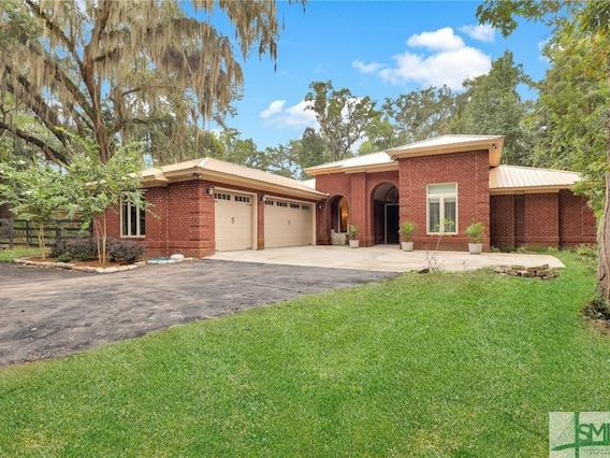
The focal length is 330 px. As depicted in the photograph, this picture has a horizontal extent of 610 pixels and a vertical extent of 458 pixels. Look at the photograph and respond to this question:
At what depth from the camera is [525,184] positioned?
12274 millimetres

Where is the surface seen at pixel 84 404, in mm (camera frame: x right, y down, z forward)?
(-1662, 1326, 2543)

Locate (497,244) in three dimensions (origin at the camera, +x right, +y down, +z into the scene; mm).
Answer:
(7817, 630, 13053)

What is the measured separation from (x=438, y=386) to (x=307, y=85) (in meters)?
31.7

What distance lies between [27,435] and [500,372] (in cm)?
364

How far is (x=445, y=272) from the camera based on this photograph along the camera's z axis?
6.75 metres

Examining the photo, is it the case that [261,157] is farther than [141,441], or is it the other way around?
[261,157]

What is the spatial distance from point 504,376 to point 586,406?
56 cm

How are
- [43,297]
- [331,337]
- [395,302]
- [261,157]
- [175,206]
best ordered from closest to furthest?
[331,337] < [395,302] < [43,297] < [175,206] < [261,157]

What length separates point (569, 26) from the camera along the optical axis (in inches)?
150

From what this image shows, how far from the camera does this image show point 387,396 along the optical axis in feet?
8.47

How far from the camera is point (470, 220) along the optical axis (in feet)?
40.1

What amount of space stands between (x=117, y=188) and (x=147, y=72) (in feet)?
24.9

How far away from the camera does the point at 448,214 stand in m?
12.8

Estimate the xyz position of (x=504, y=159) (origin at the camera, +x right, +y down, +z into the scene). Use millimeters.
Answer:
(13908, -4828, 22460)

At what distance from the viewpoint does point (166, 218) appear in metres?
12.0

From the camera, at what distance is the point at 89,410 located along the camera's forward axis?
248cm

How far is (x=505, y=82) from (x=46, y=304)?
28.5 m

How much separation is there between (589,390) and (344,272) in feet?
17.1

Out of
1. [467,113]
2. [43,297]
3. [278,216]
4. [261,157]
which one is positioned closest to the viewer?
[43,297]

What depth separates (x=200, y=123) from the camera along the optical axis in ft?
45.5

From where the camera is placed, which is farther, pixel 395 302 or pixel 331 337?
pixel 395 302

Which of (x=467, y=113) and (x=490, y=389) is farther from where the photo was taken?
(x=467, y=113)
